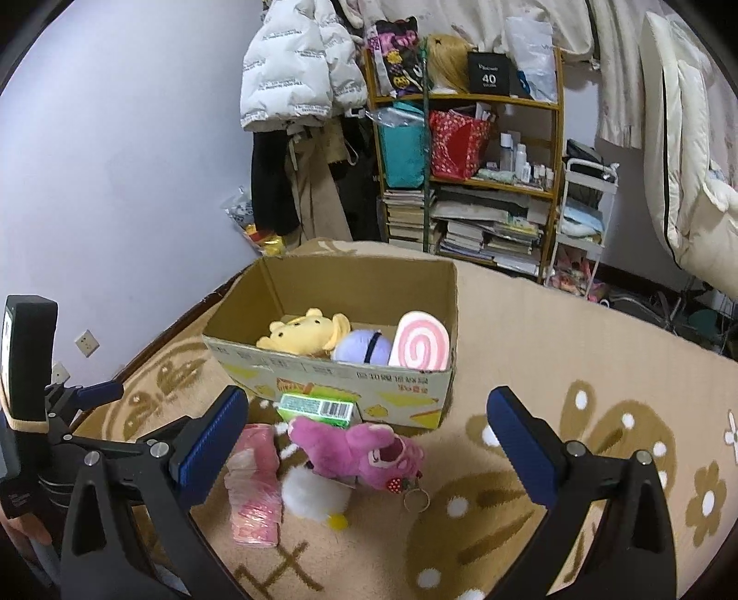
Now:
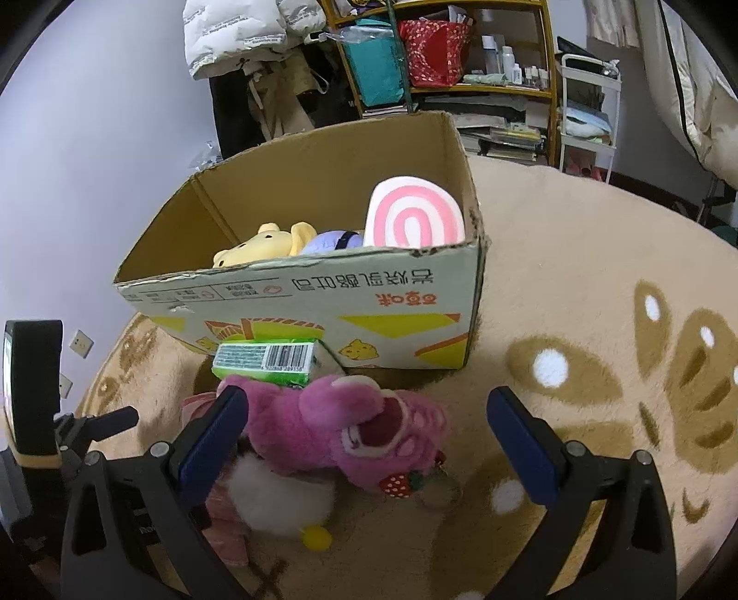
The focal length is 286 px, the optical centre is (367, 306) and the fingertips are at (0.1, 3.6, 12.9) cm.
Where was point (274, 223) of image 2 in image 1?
[319, 309]
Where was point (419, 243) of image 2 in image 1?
[423, 357]
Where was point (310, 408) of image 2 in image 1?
[354, 439]
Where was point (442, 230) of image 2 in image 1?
[436, 352]
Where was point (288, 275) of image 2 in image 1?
[356, 370]
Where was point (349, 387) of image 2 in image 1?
[379, 430]
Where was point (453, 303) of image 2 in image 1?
[436, 394]
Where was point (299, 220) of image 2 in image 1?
[338, 311]
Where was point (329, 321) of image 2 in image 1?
[367, 393]
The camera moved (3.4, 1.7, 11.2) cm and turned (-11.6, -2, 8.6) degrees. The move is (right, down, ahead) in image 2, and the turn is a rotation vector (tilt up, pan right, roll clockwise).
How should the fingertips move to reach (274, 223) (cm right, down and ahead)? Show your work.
Same point in image 1: (319, 309)
Lens distortion: too large to triangulate
Depth ≈ 27.3 cm
Right of the camera ≈ -9.5 cm
Down from the camera ≈ -8.5 cm
From the fingertips = (right, down, depth) - fingertips = (-9.5, -8.5, 27.3) - (0.1, 3.6, 12.9) = (-9.6, -12.1, 14.4) cm
If I closed now, would that point be between the fingertips? no
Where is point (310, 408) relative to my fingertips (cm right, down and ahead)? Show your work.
Same point in image 1: (354, 439)
Lens distortion: small
With the camera's turn undone = (354, 439) rotated by (11.6, 2, -8.6) degrees = (379, 374)
Disparity in x = 379 - 310 = 69 px
Pixels from centre = 379 - 367 = 12 px
Depth = (focal length * move right - pixels from centre * move ahead) / disparity = (286 * 3.4 - 12 * 11.2) / 69 = (972.4 - 134.4) / 69 = 838 / 69 = 12.1 cm
Right of the camera ≈ -2.6 cm
Down from the camera ≈ 4.6 cm
From the fingertips = (right, down, depth) - fingertips = (-2.6, 4.6, 12.1) - (0.1, 3.6, 12.9) = (-2.7, 1.0, -0.8) cm
If I closed now, would that point be between the fingertips? maybe
